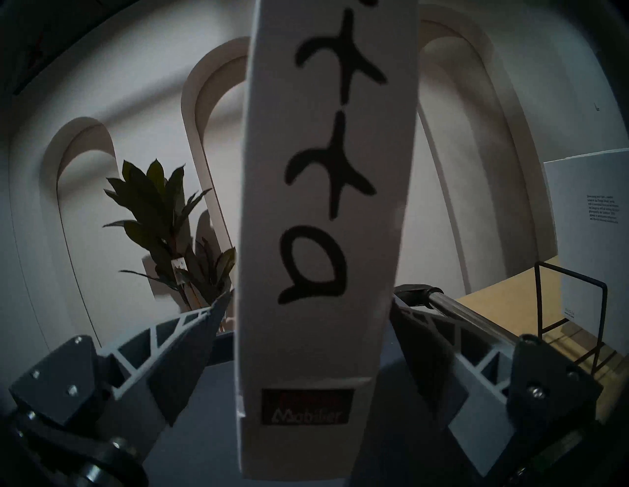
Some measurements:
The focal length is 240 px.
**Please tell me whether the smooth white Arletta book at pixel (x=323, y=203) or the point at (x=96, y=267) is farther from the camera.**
the point at (x=96, y=267)

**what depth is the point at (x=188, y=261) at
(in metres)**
approximately 1.23 meters

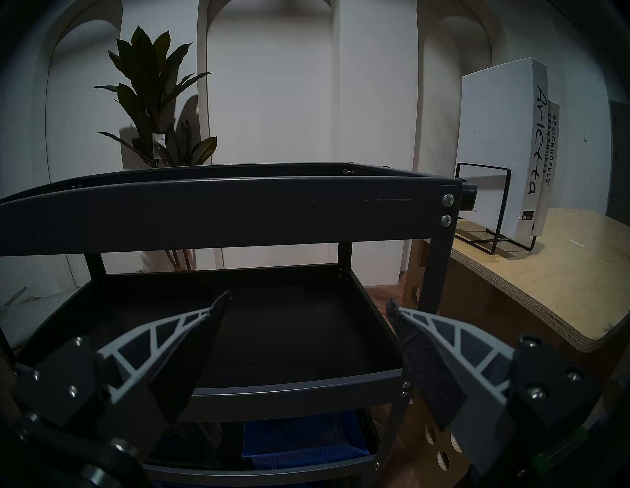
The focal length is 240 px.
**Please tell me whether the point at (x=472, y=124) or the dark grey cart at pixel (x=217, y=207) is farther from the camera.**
the point at (x=472, y=124)

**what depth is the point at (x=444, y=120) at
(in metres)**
approximately 1.59 meters

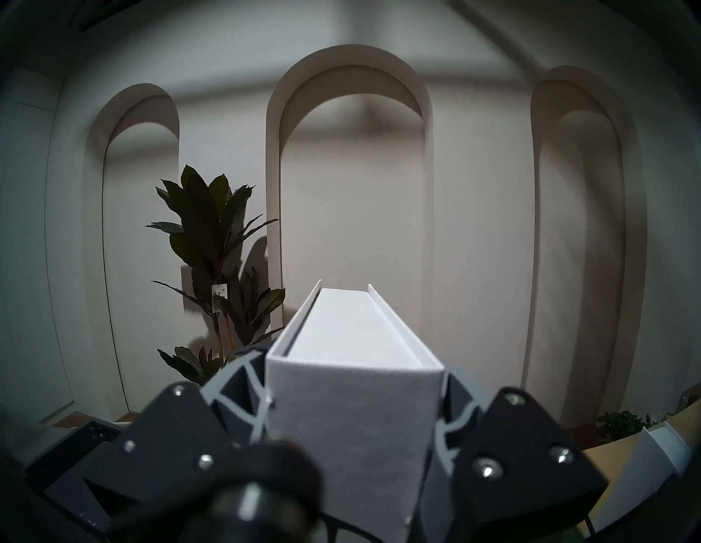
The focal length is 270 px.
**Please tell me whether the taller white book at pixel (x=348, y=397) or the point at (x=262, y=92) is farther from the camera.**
the point at (x=262, y=92)

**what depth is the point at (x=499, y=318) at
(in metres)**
approximately 1.25 meters

